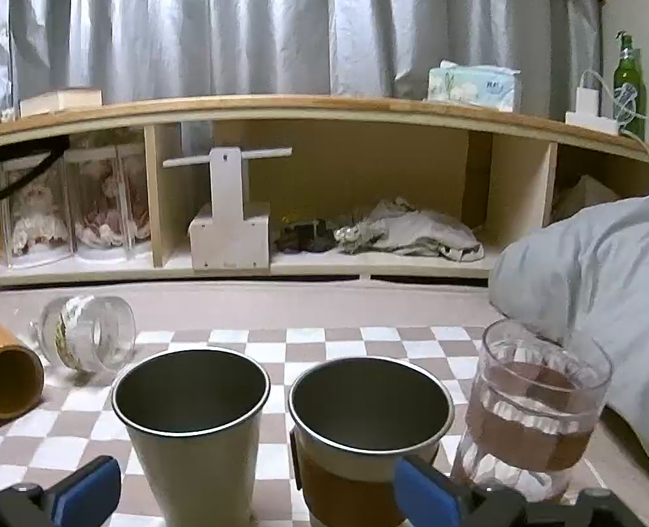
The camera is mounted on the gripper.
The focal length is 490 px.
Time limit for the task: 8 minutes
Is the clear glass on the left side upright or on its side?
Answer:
It is lying on its side.
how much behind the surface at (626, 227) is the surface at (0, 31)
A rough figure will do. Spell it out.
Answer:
thirty-one centimetres
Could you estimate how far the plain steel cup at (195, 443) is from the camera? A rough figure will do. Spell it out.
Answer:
twenty-one centimetres
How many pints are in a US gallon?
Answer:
Eight pints
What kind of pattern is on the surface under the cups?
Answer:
The cups stand on a surface with a checkered pattern.
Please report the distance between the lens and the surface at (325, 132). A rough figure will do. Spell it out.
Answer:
ninety-nine centimetres
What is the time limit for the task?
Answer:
The time limit is 8 minutes.
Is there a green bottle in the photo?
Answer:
Yes, at the upper right.
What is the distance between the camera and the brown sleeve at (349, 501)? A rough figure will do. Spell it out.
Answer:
twenty-two centimetres
